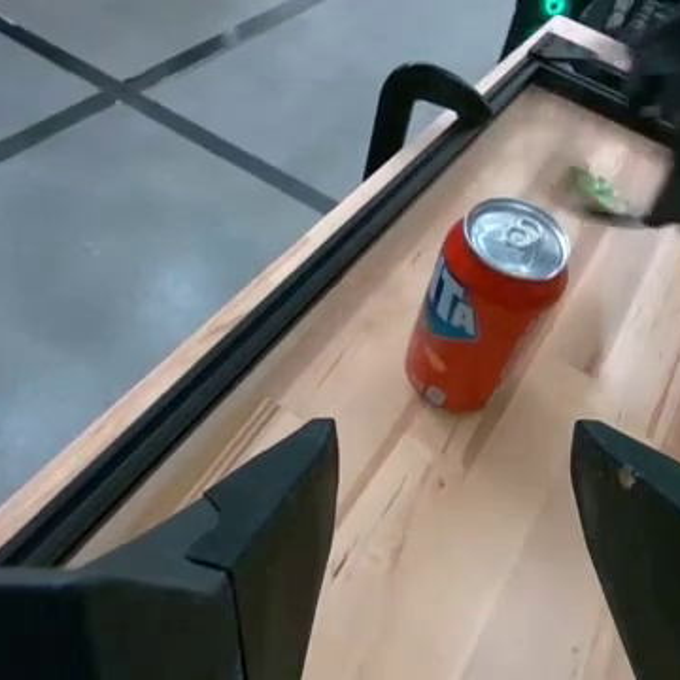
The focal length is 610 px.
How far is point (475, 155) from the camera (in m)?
0.546
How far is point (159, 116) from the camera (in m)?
1.874
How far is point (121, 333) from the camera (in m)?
1.372
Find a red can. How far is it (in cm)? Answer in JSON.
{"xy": [497, 286], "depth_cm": 29.6}
